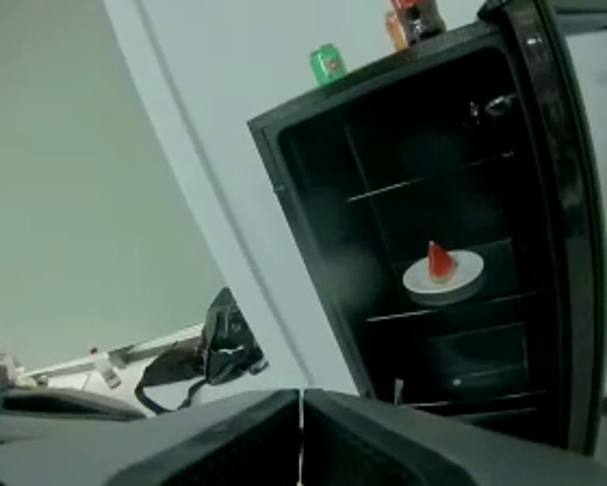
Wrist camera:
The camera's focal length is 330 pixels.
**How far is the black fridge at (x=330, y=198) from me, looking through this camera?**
Roughly 22.6 inches.

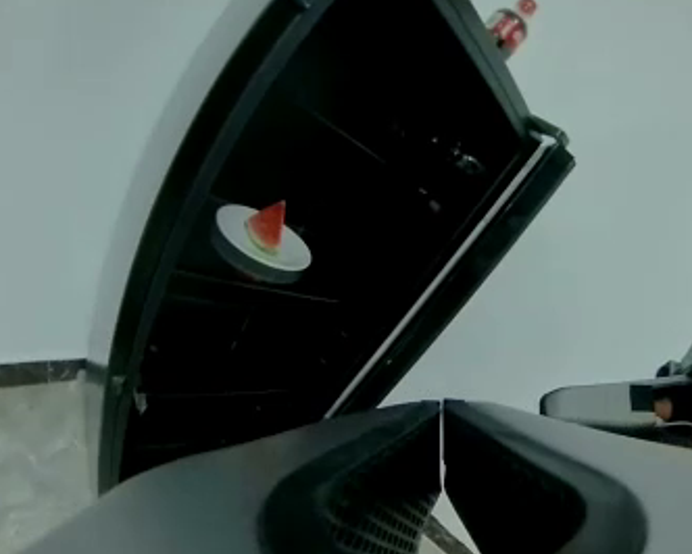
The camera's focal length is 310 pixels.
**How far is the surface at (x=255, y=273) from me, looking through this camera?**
Roughly 18.1 inches.

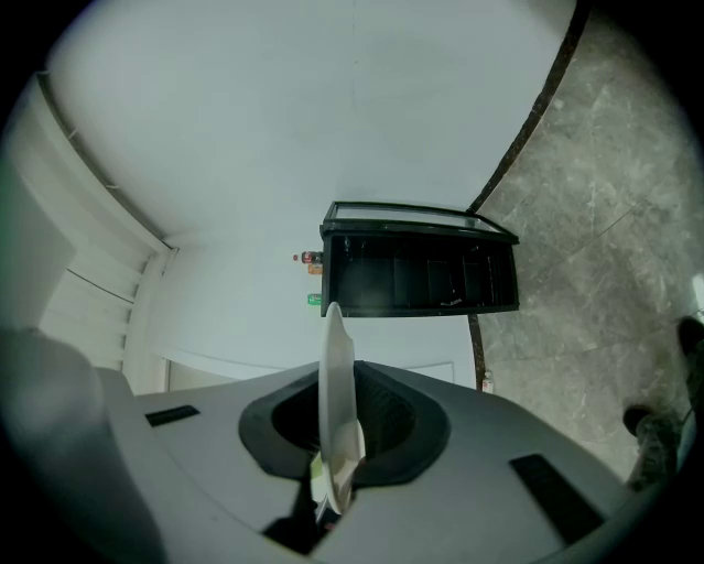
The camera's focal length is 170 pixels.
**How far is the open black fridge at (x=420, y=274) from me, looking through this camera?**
Roughly 39.5 inches.

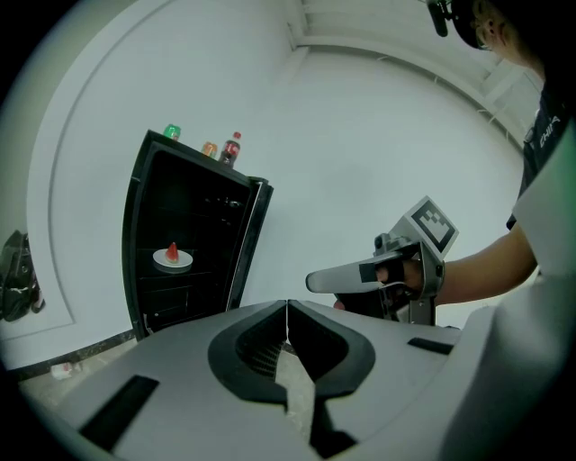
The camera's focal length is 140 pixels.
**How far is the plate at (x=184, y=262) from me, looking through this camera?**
Roughly 17.9 inches.

